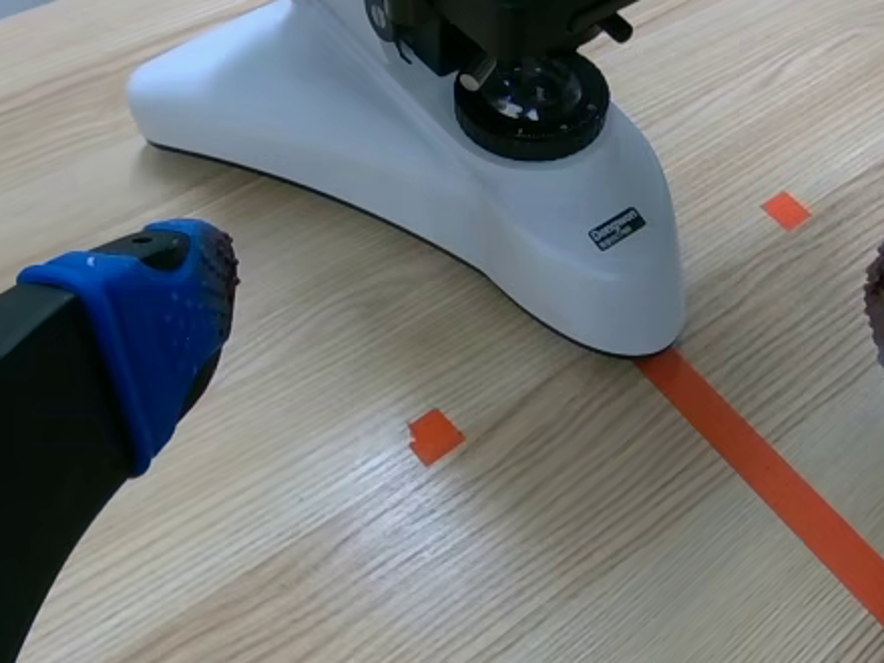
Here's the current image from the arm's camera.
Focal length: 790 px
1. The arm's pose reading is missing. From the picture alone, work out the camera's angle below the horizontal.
57°
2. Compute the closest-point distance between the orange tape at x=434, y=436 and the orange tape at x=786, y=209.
19.6 cm
